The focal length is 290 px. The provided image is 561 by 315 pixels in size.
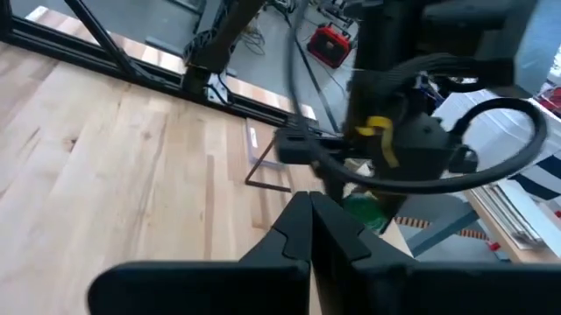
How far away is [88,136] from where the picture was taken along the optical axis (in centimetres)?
48.9

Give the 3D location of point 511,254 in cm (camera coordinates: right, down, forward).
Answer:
(73.1, 31.2, 88.8)

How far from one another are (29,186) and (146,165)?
161 millimetres

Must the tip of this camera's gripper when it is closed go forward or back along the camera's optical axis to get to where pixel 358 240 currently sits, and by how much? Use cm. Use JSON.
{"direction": "back", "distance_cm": 4.3}

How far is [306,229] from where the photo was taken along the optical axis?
0.07 m

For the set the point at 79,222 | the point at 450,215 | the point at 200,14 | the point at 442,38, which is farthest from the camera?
the point at 200,14

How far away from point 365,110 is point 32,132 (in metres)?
0.50

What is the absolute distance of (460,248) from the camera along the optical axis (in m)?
2.44

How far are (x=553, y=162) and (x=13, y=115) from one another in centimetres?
170.5

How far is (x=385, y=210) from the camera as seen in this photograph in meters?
0.29

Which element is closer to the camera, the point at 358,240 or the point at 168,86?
the point at 358,240

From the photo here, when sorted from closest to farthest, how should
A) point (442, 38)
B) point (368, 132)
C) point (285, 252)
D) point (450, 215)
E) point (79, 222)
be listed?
point (285, 252), point (442, 38), point (368, 132), point (79, 222), point (450, 215)

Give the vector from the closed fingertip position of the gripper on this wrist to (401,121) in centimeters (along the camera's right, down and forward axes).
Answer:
(8.8, -4.6, 12.0)

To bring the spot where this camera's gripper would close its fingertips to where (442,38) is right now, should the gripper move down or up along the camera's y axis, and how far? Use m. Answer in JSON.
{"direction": "up", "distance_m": 0.098}

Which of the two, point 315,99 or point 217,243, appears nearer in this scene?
point 217,243

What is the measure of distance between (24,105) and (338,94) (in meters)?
3.31

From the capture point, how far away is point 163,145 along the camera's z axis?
21.90 inches

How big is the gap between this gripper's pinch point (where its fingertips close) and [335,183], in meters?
0.16

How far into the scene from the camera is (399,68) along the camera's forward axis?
22.5 cm

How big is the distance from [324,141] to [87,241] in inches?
13.54

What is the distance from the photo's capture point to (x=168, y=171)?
20.50 inches

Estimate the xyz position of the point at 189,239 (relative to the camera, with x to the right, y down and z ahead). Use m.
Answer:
(-0.142, 0.133, 0.450)

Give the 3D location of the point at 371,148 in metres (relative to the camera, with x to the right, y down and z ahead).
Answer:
(0.078, -0.006, 0.243)

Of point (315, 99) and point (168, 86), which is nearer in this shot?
point (168, 86)

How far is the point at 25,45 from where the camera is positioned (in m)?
0.55

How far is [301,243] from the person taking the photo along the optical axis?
6.5cm

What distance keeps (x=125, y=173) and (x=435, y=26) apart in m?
0.47
